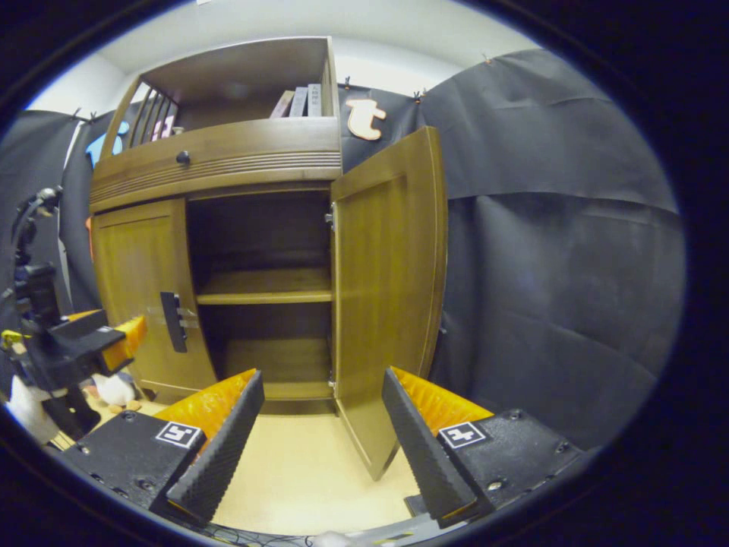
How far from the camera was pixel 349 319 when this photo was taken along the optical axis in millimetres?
385

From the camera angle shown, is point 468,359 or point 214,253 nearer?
point 214,253

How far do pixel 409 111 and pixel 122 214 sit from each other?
51.51 inches

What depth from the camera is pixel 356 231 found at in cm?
32.1

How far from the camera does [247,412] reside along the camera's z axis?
0.097 meters

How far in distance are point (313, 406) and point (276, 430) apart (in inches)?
5.47

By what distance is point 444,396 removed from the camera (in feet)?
0.347

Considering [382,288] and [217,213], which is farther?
[217,213]

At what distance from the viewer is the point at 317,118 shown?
0.360m

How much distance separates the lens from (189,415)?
0.070 metres

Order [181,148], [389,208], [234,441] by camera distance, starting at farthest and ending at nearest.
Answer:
[181,148] > [389,208] > [234,441]

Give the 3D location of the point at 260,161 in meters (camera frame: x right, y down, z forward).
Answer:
(-0.170, -0.224, 0.352)

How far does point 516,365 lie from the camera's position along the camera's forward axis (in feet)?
2.170

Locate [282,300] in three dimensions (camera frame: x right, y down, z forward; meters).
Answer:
(-0.147, 0.055, 0.414)

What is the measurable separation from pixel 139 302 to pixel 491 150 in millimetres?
1157

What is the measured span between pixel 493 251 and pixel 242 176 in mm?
809

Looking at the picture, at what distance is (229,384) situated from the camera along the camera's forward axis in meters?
0.109

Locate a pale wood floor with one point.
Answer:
[305, 471]
